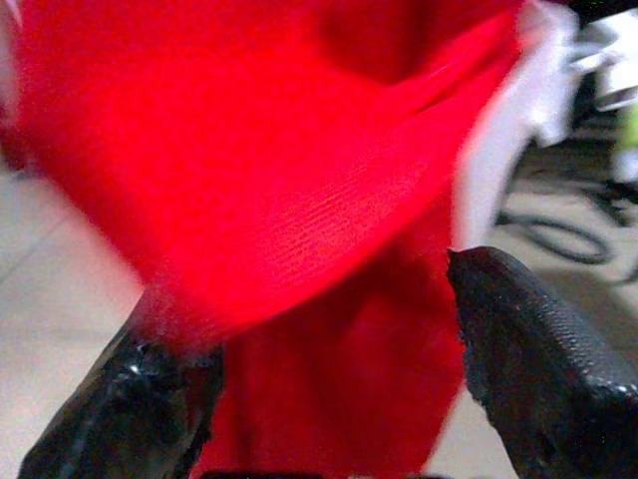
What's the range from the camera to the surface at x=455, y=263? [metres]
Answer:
Looks like 0.090 metres.
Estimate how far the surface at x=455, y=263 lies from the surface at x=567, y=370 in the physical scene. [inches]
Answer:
Approximately 1.4 inches.
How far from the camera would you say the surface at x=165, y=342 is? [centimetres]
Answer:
Its depth is about 6.5 centimetres.
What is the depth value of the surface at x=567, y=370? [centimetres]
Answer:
I'd say 5.8 centimetres.
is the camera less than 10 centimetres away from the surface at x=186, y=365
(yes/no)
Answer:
Yes
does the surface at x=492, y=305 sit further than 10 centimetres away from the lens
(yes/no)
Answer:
No
